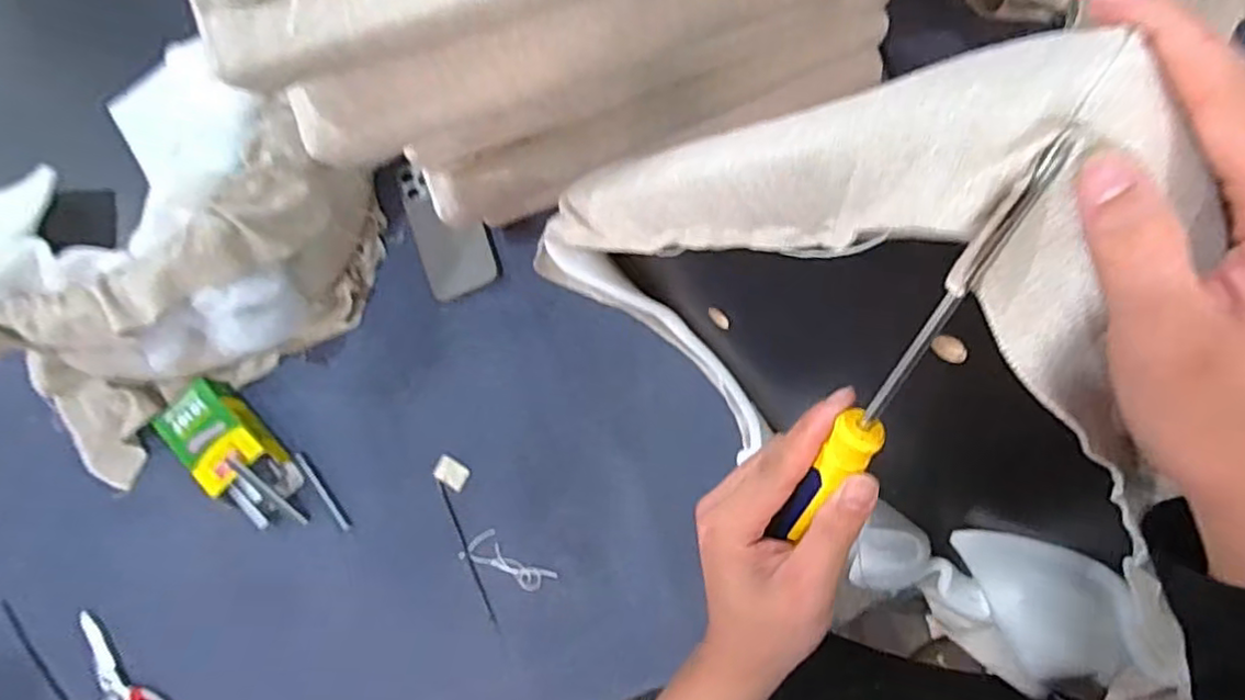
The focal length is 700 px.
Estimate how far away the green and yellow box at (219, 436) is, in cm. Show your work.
Endpoints: (191, 381), (289, 496)
True size ≈ 16.6 cm
Size in the image = √((289 - 191)² + (496 - 381)²) = 151 px
Depth = focal length · true size / size in the image = 700 · 16.6 / 151 = 77.0 cm
